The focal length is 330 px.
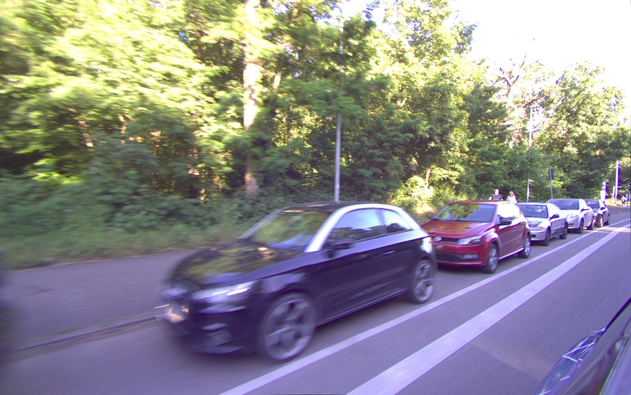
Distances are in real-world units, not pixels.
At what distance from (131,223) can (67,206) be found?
1.68 m

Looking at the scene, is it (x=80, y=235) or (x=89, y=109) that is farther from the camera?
(x=89, y=109)

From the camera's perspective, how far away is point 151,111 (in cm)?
853

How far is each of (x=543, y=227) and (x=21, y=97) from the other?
1681 cm

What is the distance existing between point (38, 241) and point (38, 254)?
41cm

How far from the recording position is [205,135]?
10.8m

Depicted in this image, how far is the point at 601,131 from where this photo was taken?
45.8m

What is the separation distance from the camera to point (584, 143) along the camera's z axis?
44.0 meters

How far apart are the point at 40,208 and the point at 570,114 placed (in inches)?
2326

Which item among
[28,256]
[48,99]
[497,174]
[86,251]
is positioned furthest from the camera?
[497,174]

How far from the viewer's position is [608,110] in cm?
4090

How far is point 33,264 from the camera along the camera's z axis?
5894 millimetres

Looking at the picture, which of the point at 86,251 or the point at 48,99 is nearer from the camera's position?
the point at 86,251

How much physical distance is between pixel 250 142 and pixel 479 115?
67.9 ft

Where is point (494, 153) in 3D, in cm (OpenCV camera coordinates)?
(1422, -303, 2538)

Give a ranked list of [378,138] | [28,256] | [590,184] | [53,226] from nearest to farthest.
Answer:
[28,256], [53,226], [378,138], [590,184]

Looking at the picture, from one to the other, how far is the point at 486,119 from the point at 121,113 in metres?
25.7

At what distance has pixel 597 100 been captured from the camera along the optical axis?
42.1m

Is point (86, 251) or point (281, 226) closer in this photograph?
point (281, 226)

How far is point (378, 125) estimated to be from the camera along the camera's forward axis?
15244 millimetres

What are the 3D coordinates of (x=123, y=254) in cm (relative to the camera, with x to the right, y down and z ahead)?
(-389, 121, 676)

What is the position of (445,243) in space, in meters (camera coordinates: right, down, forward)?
(2.70, 0.95, 6.55)

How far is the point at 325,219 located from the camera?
3781 millimetres
